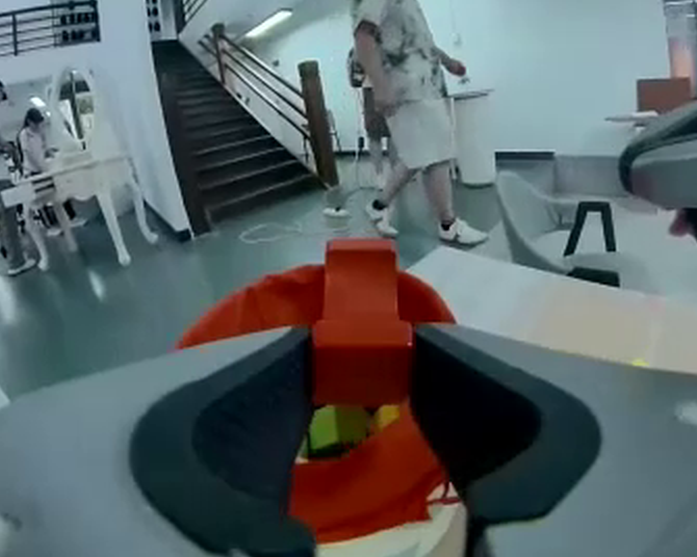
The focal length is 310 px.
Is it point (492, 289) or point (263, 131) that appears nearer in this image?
point (492, 289)

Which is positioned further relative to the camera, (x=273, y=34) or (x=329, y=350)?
(x=273, y=34)

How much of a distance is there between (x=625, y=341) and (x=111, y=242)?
3423 millimetres

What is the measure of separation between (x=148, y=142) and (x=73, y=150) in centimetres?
64.3

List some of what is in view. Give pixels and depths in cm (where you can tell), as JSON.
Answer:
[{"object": "bucket", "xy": [240, 312], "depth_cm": 24.1}, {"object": "red block", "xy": [363, 300]}, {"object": "hall", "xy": [402, 80], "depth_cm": 119.2}]

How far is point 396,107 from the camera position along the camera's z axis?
4.171ft

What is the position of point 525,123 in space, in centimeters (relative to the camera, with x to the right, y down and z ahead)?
(175.6, -141.1, 253.7)

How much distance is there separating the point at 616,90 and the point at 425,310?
10.115 feet

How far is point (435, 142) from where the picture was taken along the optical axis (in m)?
1.364

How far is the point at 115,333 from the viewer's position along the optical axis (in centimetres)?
145.9

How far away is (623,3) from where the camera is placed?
1.313 m

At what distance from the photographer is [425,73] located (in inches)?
47.37

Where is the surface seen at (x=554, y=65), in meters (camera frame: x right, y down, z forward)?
(1.884, -1.764, 2.026)

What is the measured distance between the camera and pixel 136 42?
162.0 cm

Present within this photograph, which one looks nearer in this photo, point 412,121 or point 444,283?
point 444,283

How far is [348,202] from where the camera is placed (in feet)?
8.451

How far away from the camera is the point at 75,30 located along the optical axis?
11.900ft

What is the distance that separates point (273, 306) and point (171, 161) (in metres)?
2.330
